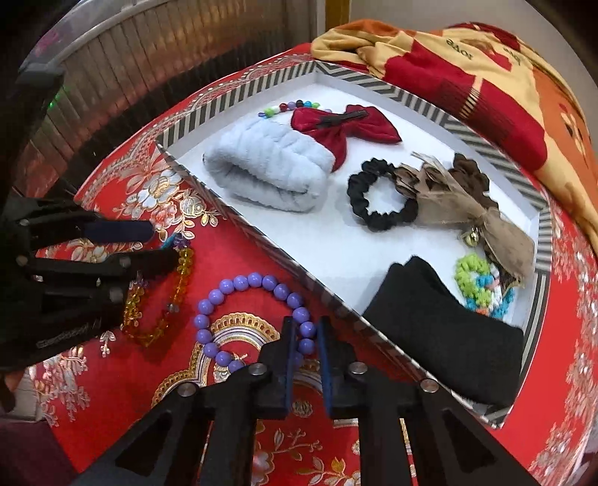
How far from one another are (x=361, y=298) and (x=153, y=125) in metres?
0.34

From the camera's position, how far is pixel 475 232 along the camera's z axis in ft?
0.44

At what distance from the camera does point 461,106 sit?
7.87 inches

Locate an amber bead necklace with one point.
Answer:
(179, 284)

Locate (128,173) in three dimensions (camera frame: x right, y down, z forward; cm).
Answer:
(-19.7, -10.4, 19.3)

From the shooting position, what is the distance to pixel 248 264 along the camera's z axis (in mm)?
145

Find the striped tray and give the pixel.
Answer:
[262,233]

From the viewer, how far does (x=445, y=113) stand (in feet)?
0.54

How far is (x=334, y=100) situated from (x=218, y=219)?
0.20m

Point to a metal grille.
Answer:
(149, 56)

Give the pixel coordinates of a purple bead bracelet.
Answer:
(238,284)

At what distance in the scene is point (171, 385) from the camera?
0.379 ft

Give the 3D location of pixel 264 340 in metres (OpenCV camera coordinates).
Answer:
(-0.021, 0.043, 0.127)

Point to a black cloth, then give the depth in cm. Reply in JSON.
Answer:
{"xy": [440, 328], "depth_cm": 9.8}

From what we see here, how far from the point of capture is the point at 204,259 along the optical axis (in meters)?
0.15

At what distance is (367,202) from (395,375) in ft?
0.35

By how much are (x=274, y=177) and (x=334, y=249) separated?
0.06 m

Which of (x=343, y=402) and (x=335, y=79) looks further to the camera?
(x=335, y=79)

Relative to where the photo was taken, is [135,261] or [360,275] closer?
[135,261]

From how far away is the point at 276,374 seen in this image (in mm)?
80

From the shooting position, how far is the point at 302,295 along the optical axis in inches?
5.30

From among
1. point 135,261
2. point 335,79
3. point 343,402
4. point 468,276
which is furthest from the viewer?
point 335,79
